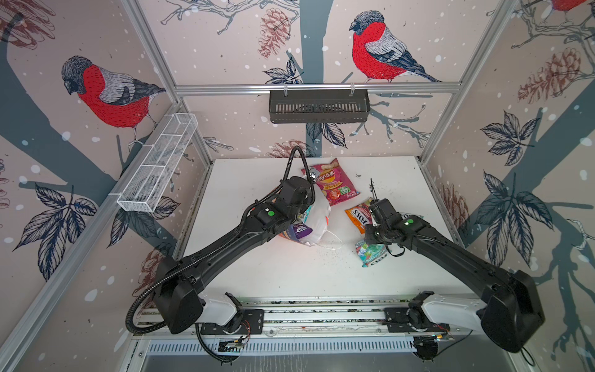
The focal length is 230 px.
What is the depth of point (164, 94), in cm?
91.9
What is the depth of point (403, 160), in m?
1.225
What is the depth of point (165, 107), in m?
0.941
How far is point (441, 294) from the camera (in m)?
0.637
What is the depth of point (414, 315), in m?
0.658
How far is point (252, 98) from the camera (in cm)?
99.3
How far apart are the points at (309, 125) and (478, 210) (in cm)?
80.0
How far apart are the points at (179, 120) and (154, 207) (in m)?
0.428
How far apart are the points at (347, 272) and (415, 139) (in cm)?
77.9
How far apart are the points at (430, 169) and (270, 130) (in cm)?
89.2
